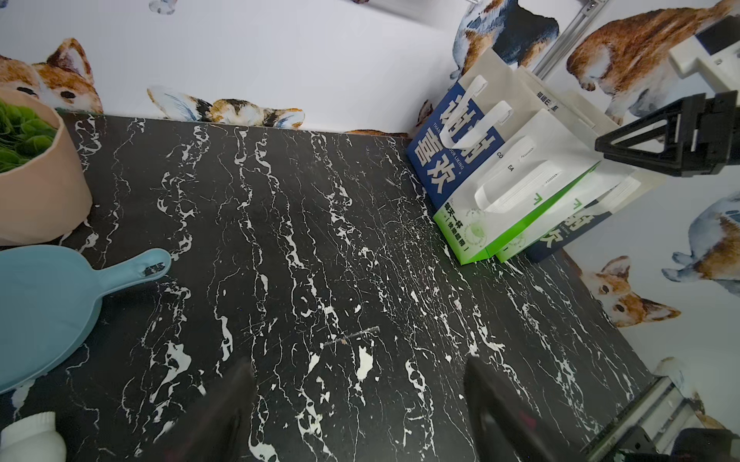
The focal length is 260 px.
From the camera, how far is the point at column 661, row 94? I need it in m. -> 0.57 m, roughly.
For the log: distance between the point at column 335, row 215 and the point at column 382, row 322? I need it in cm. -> About 20 cm, straight-line.
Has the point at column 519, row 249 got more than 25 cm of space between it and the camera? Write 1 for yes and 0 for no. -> 1
